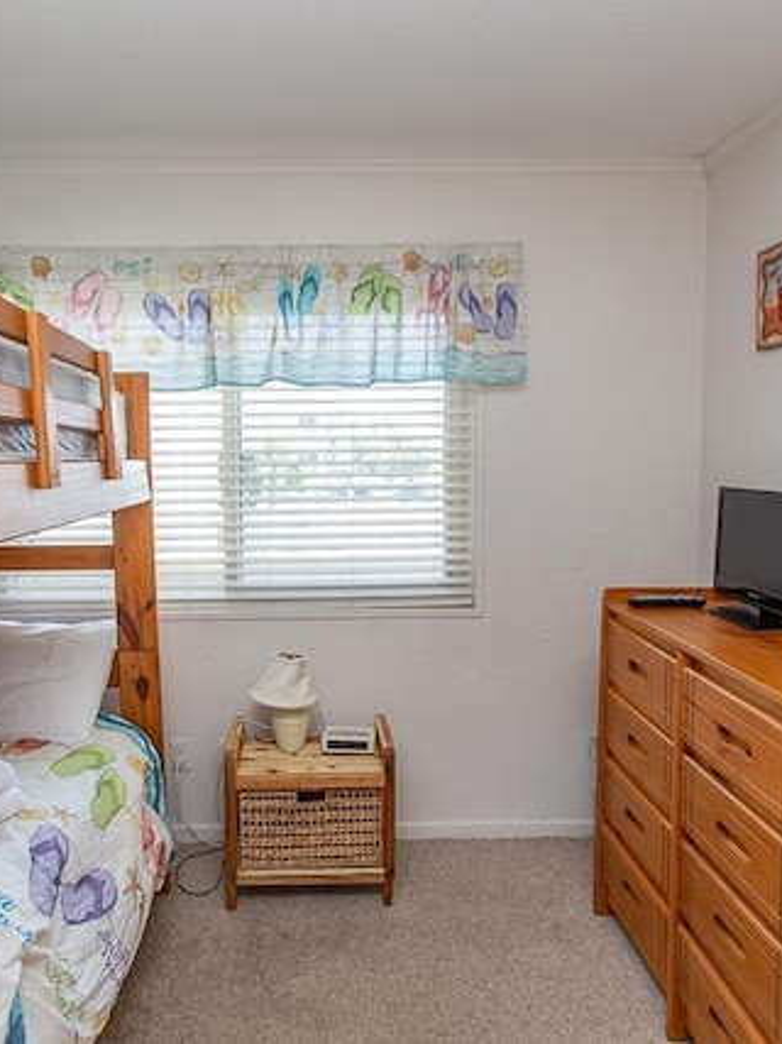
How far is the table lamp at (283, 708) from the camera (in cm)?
242.4
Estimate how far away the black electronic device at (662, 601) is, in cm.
212.3
